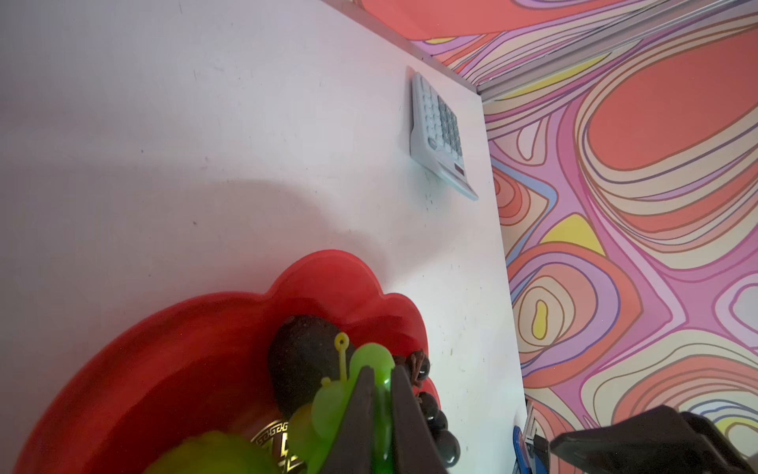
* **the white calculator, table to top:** 3.0 centimeters
